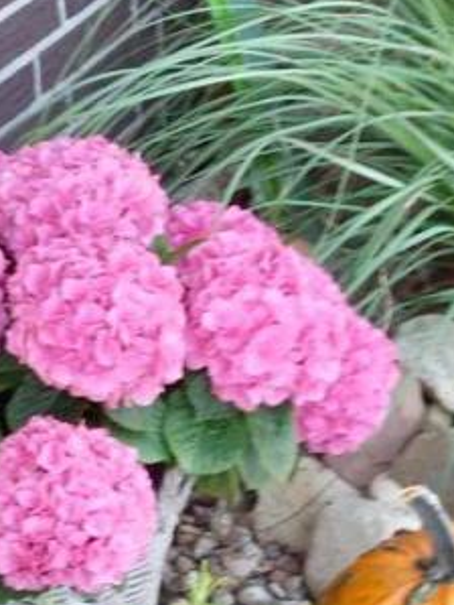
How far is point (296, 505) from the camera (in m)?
2.461
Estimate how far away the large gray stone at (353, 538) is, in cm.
238.1
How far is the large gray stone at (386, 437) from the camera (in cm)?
250.8
